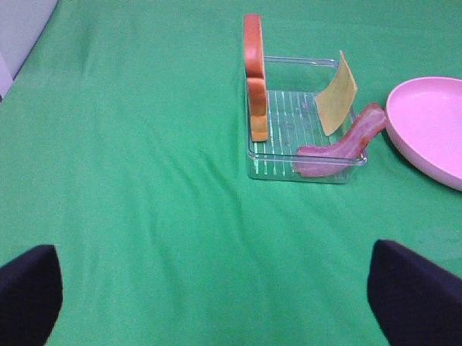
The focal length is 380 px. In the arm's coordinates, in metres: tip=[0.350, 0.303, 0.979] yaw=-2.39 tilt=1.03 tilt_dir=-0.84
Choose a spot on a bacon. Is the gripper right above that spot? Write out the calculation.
Bacon: pixel (372, 120)
Going straight down, the gripper lands: below the picture
Offset right in the picture ~ 0.185 m
Offset up in the picture ~ 0.257 m
Picture right, in the arm's axes = (cos(yaw), sin(yaw)) = (cos(-2.39), sin(-2.39)) = (-0.731, -0.683)
Picture up, in the arm's axes = (-sin(yaw), cos(yaw)) = (0.683, -0.731)
Move = offset right * picture right + offset up * picture up = 0.185 * (-0.731, -0.683) + 0.257 * (0.683, -0.731) = (0.040, -0.314) m
New position = tip + move = (0.350, 0.303) + (0.040, -0.314) = (0.390, -0.011) m
Distance to move = sqrt(0.040**2 + (-0.314)**2) = 0.317 m
Lined up (within 0.02 m)? 0.317 >= 0.02, so no
